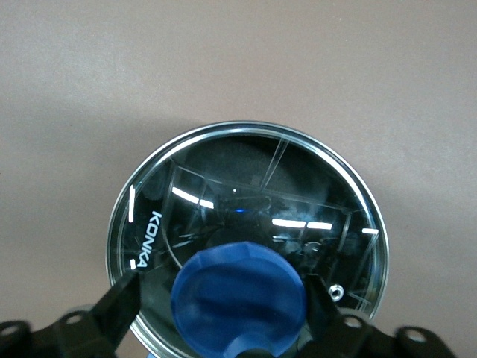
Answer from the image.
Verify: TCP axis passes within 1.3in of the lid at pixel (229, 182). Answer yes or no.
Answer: No
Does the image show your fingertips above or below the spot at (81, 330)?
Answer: Above
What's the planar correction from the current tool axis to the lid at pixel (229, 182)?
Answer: Right by 0.1in / up by 2.3in
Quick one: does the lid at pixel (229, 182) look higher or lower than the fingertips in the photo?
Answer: Higher
